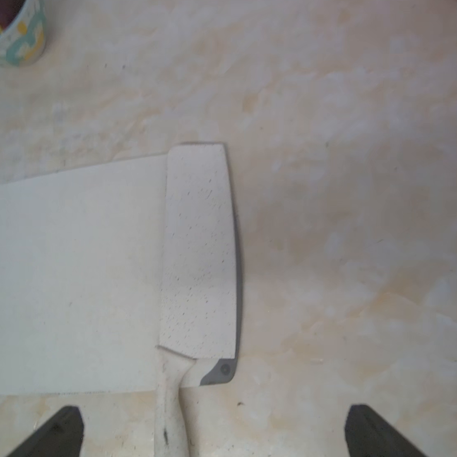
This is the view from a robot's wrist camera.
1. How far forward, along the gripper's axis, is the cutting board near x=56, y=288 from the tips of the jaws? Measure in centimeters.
15.7 centimeters
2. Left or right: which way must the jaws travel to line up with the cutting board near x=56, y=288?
Left
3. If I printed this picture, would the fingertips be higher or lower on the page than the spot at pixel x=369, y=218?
Lower
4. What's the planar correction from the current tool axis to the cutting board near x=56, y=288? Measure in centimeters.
Left by 15.2 centimeters, down by 6.9 centimeters
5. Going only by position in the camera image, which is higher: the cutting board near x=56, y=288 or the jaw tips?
The cutting board near x=56, y=288
